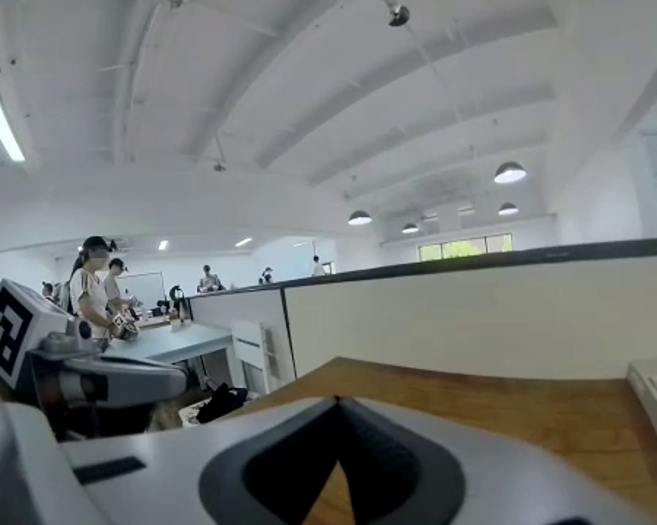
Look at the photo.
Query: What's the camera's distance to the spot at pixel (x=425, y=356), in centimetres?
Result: 50.6 centimetres
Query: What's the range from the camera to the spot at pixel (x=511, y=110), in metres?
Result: 2.655 metres
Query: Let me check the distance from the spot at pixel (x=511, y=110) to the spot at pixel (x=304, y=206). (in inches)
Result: 179.8 inches
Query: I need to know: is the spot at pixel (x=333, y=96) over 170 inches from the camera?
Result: no
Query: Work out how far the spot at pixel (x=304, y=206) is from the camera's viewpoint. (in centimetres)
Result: 515.5 centimetres
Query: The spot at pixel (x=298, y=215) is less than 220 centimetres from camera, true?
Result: no
